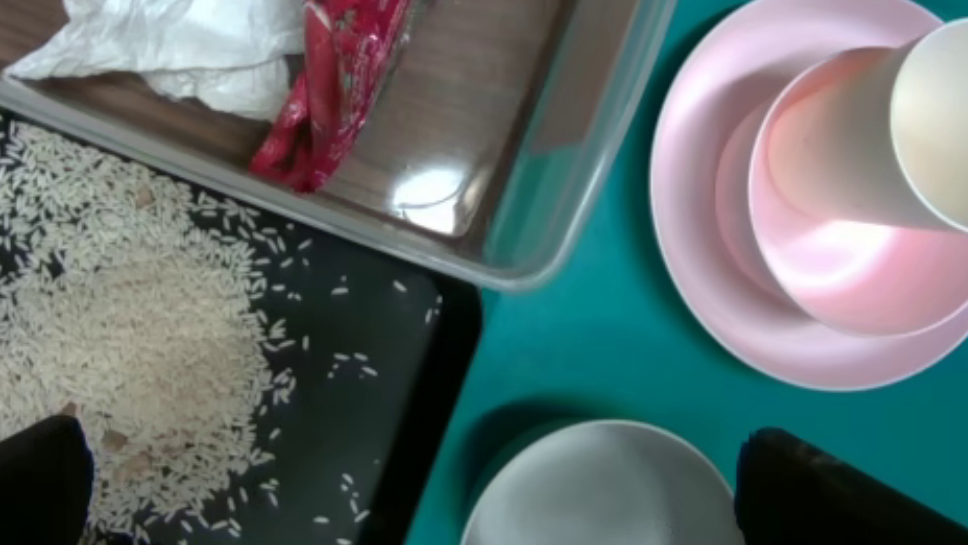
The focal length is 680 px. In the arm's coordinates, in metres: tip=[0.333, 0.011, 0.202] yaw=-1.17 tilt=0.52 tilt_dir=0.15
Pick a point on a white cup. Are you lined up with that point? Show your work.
White cup: pixel (931, 143)
Going straight down, the gripper lands at: (350, 311)
Gap right in the picture ~ 0.223 m
Gap up in the picture ~ 0.071 m
Picture right, in the arm's axes = (cos(yaw), sin(yaw)) = (cos(-1.17), sin(-1.17)) = (0.390, -0.921)
Picture up, in the arm's axes = (-sin(yaw), cos(yaw)) = (0.921, 0.390)
Move = gap right * picture right + gap up * picture up = 0.223 * (0.390, -0.921) + 0.071 * (0.921, 0.390) = (0.152, -0.178) m
Target = tip + move = (0.333, 0.011) + (0.152, -0.178) = (0.485, -0.167) m
Distance to move = sqrt(0.152**2 + (-0.178)**2) = 0.234 m
Lined up (within 0.02 m)? 0.234 >= 0.02, so no
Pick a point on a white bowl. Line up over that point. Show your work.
White bowl: pixel (603, 514)
Going straight down, the gripper lands at: (350, 311)
Gap right in the picture ~ 0.116 m
Gap up in the picture ~ -0.093 m
Picture right, in the arm's axes = (cos(yaw), sin(yaw)) = (cos(-1.17), sin(-1.17)) = (0.390, -0.921)
Picture up, in the arm's axes = (-sin(yaw), cos(yaw)) = (0.921, 0.390)
Move = gap right * picture right + gap up * picture up = 0.116 * (0.390, -0.921) + (-0.093) * (0.921, 0.390) = (-0.040, -0.143) m
Target = tip + move = (0.333, 0.011) + (-0.040, -0.143) = (0.293, -0.132) m
Distance to move = sqrt((-0.040)**2 + (-0.143)**2) = 0.148 m
Lined up to begin with (within 0.02 m)? 0.148 >= 0.02, so no
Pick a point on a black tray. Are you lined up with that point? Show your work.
Black tray: pixel (361, 424)
Going straight down, the gripper lands at: (350, 311)
Gap right in the picture ~ 0.006 m
Gap up in the picture ~ -0.050 m
Picture right, in the arm's axes = (cos(yaw), sin(yaw)) = (cos(-1.17), sin(-1.17)) = (0.390, -0.921)
Picture up, in the arm's axes = (-sin(yaw), cos(yaw)) = (0.921, 0.390)
Move = gap right * picture right + gap up * picture up = 0.006 * (0.390, -0.921) + (-0.050) * (0.921, 0.390) = (-0.044, -0.025) m
Target = tip + move = (0.333, 0.011) + (-0.044, -0.025) = (0.289, -0.014) m
Distance to move = sqrt((-0.044)**2 + (-0.025)**2) = 0.051 m
Lined up (within 0.02 m)? 0.051 >= 0.02, so no
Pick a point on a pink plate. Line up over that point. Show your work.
Pink plate: pixel (812, 21)
Going straight down, the gripper lands at: (350, 311)
Gap right in the picture ~ 0.218 m
Gap up in the picture ~ 0.138 m
Picture right, in the arm's axes = (cos(yaw), sin(yaw)) = (cos(-1.17), sin(-1.17)) = (0.390, -0.921)
Picture up, in the arm's axes = (-sin(yaw), cos(yaw)) = (0.921, 0.390)
Move = gap right * picture right + gap up * picture up = 0.218 * (0.390, -0.921) + 0.138 * (0.921, 0.390) = (0.212, -0.147) m
Target = tip + move = (0.333, 0.011) + (0.212, -0.147) = (0.545, -0.136) m
Distance to move = sqrt(0.212**2 + (-0.147)**2) = 0.258 m
Lined up to begin with (within 0.02 m)? 0.258 >= 0.02, so no
